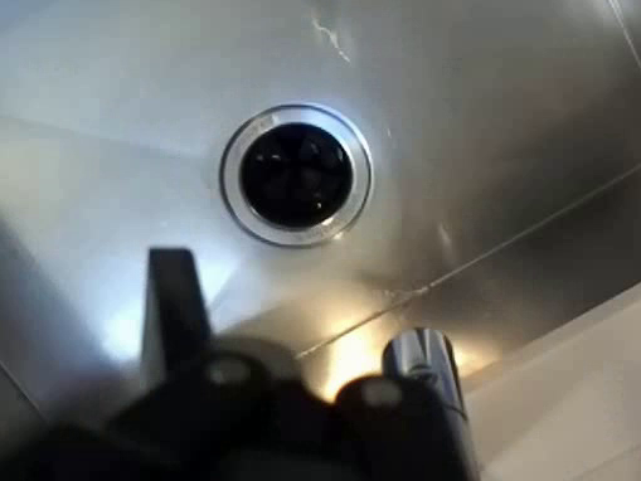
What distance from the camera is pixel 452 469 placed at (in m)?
0.089

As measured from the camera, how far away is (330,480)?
0.093 meters

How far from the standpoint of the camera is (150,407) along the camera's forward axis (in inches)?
4.57

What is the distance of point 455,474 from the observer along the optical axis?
90mm
